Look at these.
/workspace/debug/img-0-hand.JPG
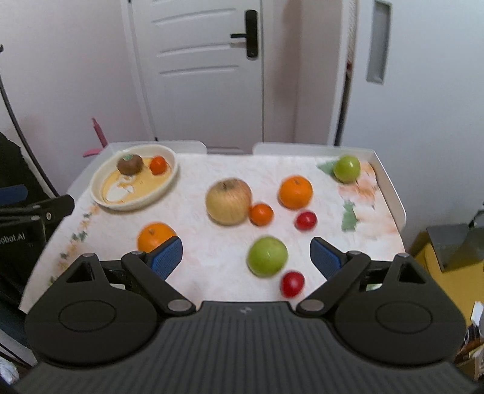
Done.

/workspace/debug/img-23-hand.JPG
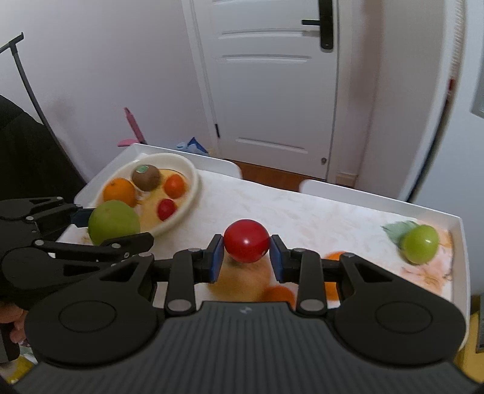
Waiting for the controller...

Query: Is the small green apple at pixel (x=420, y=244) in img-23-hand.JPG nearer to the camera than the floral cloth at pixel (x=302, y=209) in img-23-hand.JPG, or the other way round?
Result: small green apple
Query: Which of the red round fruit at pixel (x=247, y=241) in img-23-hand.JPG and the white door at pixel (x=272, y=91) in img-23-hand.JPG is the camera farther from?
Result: white door
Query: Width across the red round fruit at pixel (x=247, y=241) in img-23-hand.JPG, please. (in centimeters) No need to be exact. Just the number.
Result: 3
